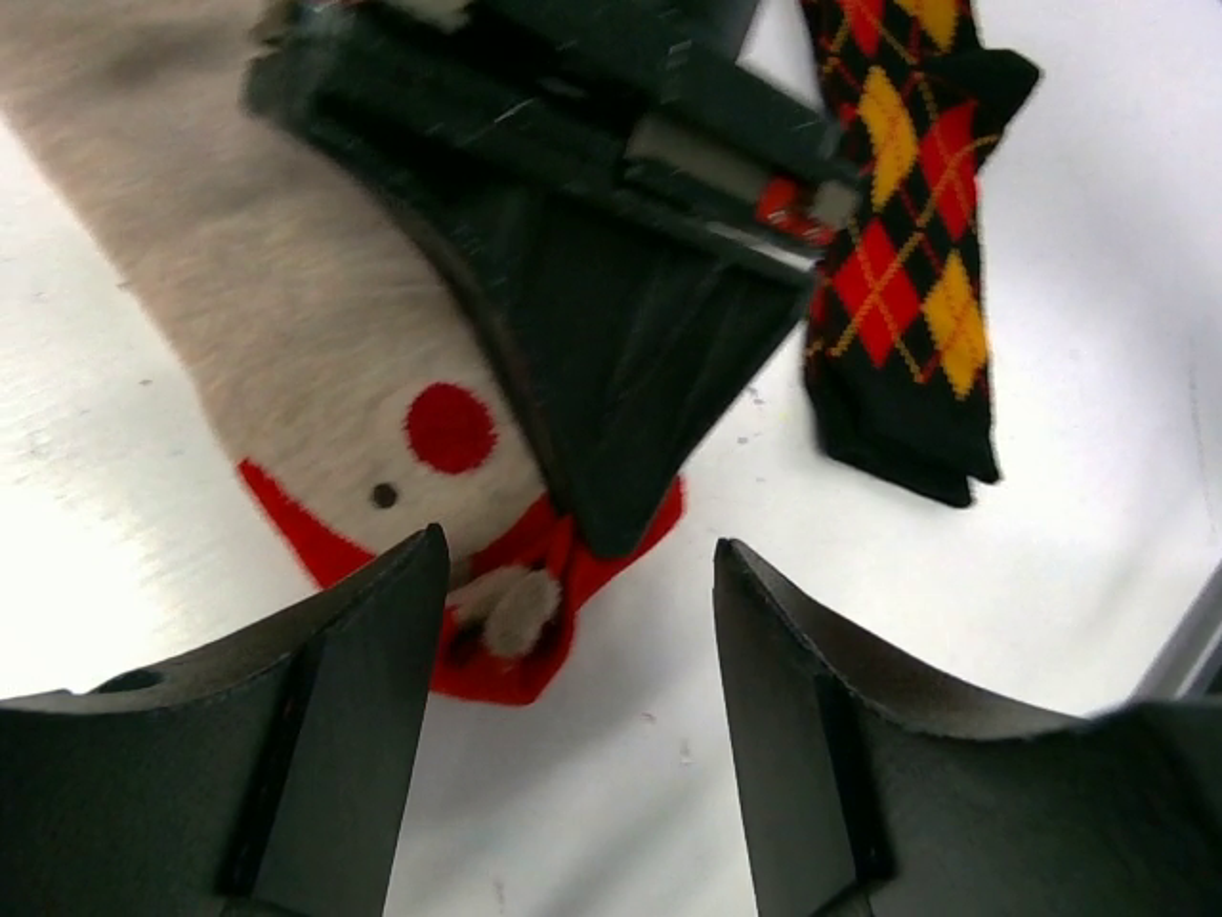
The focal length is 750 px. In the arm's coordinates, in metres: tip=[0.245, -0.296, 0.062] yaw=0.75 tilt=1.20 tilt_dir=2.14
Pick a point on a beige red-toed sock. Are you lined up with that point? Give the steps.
Beige red-toed sock: at (230, 325)
Going straight down, the gripper lands at: (532, 568)
Error right in the picture ≈ -0.070 m
Error up in the picture ≈ 0.051 m
Picture right, in the arm's axes = (cos(yaw), sin(yaw)) = (cos(0.75), sin(0.75)) = (0.732, 0.682)
Picture up, in the arm's axes = (-sin(yaw), cos(yaw)) = (-0.682, 0.732)
Move = error right * picture right + error up * picture up = -0.070 * (0.732, 0.682) + 0.051 * (-0.682, 0.732) = (-0.086, -0.010) m
Goal = tip + move = (0.245, -0.296) + (-0.086, -0.010) = (0.159, -0.306) m
Length of the move = sqrt((-0.086)^2 + (-0.010)^2) = 0.087 m
Lined up (within 0.02 m)? 0.087 >= 0.02, so no
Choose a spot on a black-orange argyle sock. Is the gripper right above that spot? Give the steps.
Black-orange argyle sock: at (900, 230)
Going straight down, the gripper lands at: (532, 568)
Error right in the picture ≈ 0.137 m
Error up in the picture ≈ 0.132 m
Picture right, in the arm's axes = (cos(yaw), sin(yaw)) = (cos(0.75), sin(0.75)) = (0.732, 0.682)
Picture up, in the arm's axes = (-sin(yaw), cos(yaw)) = (-0.682, 0.732)
Move = error right * picture right + error up * picture up = 0.137 * (0.732, 0.682) + 0.132 * (-0.682, 0.732) = (0.010, 0.190) m
Goal = tip + move = (0.245, -0.296) + (0.010, 0.190) = (0.255, -0.106) m
Length of the move = sqrt(0.010^2 + 0.190^2) = 0.190 m
Lined up (within 0.02 m)? 0.190 >= 0.02, so no
